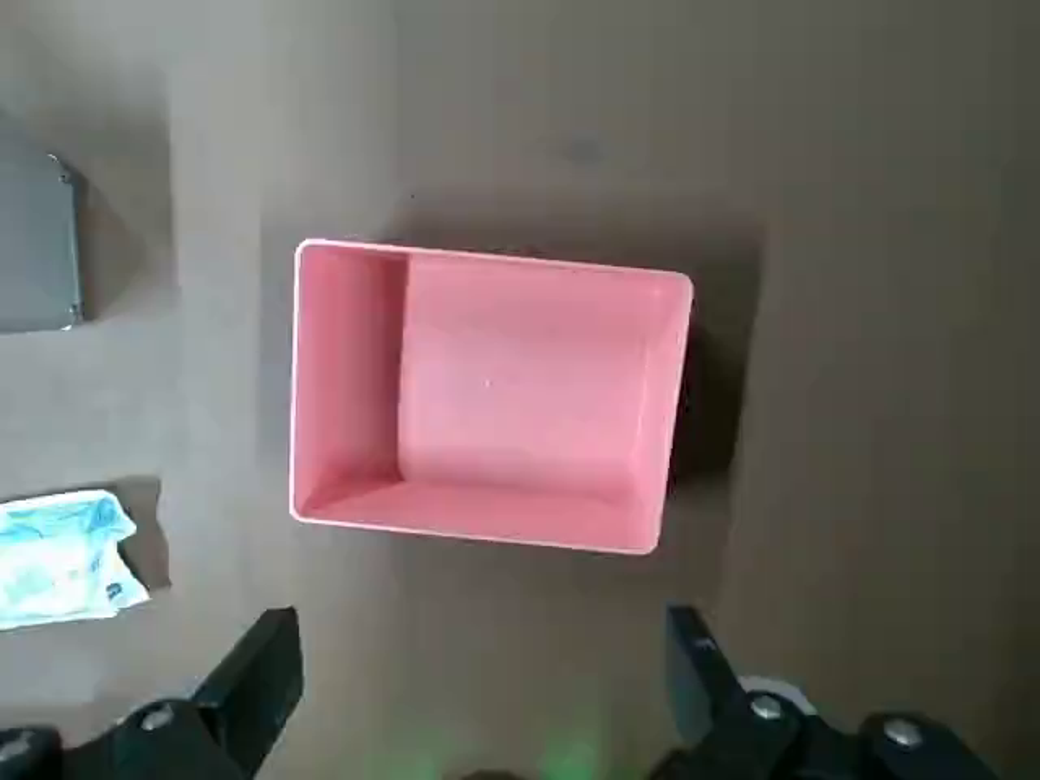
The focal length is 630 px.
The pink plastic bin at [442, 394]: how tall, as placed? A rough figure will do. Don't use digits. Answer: nine centimetres
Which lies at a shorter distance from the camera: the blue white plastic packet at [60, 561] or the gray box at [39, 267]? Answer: the gray box
